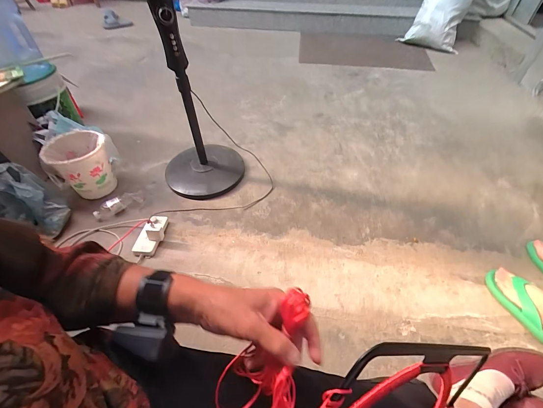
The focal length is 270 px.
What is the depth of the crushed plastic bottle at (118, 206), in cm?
119.6
